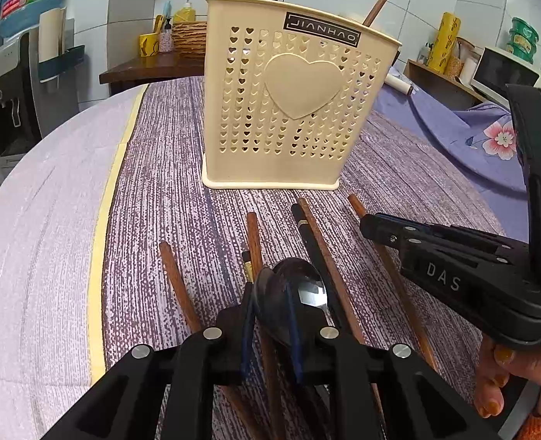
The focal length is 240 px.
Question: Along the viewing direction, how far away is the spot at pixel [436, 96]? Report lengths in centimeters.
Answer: Approximately 86.7 cm

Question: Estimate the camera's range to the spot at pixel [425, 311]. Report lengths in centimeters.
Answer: Approximately 14.7 cm

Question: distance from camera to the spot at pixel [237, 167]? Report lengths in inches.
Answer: Approximately 7.6 in

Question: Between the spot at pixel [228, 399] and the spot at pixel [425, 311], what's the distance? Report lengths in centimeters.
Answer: Approximately 15.4 cm

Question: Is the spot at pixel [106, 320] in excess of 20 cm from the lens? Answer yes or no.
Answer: No

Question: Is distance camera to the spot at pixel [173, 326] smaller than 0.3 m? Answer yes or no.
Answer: Yes

